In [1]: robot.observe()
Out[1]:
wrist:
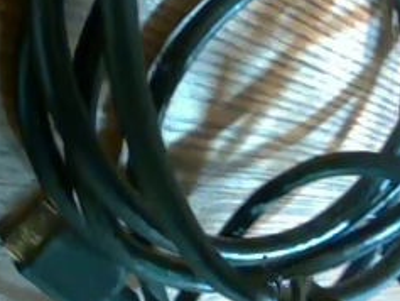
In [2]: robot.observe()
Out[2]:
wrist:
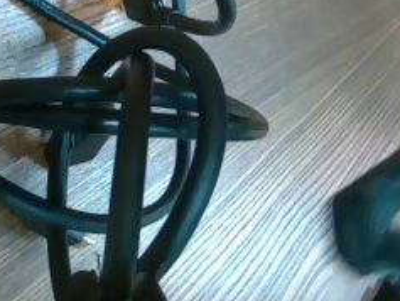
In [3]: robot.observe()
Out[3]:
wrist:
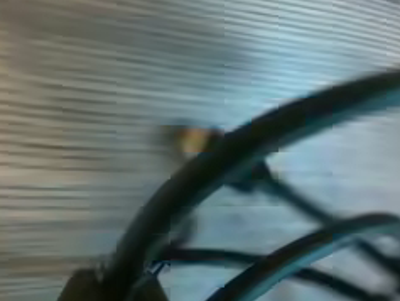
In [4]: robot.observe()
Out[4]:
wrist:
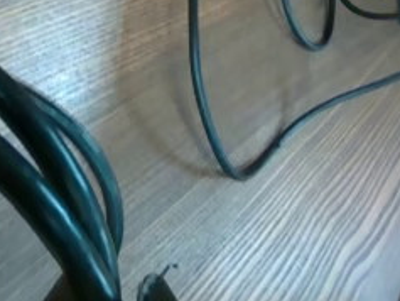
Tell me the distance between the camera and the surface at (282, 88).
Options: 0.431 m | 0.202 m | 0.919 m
0.431 m
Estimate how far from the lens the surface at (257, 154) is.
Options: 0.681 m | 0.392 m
0.392 m
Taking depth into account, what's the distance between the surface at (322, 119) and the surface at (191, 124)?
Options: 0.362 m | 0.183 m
0.183 m
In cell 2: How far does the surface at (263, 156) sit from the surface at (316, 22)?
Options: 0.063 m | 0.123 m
0.123 m
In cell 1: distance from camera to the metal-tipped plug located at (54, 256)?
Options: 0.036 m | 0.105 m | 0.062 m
0.105 m
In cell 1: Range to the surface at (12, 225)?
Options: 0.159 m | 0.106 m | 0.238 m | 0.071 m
0.106 m
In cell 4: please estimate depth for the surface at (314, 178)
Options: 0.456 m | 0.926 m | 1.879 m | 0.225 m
0.456 m
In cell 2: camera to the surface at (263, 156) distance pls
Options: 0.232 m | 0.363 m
0.363 m
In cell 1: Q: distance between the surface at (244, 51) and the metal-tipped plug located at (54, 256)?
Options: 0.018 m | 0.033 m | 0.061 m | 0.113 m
0.061 m
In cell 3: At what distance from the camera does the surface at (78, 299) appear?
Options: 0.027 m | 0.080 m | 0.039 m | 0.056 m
0.080 m
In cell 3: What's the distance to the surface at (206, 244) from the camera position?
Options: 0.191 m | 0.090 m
0.191 m
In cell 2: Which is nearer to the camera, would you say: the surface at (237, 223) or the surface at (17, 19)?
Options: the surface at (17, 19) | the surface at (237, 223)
the surface at (17, 19)
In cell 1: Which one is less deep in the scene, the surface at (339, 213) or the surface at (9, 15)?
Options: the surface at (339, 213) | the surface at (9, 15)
the surface at (9, 15)
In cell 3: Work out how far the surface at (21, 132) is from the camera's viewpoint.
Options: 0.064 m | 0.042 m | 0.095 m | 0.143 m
0.143 m
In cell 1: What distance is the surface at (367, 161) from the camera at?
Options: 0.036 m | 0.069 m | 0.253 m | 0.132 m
0.132 m
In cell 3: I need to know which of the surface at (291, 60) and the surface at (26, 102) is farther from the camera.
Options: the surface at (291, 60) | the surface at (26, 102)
the surface at (291, 60)
